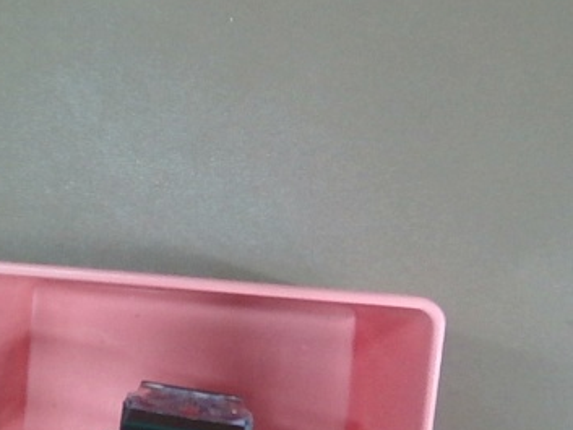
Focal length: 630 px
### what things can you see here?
a pink bin, a dark object, a plain grey surface

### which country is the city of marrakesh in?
morocco

### Depth of the pink box @ (182,338) from the viewer? Round it.
24 centimetres

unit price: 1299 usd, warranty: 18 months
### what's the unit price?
the unit price is 1299 usd.

### I want to know how far the spot at pixel (81,114) is from the camera. Round it.
24 centimetres

### Can you measure the spot at pixel (351,190) to the pink box @ (182,338)? Round it.
9 centimetres

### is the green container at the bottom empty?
the container is actually pink, and it's not empty since there's a dark object in it.

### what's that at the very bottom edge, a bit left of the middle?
it's a dark, blocky thing with a see-through-looking top edge, but i can't tell exactly what it is.

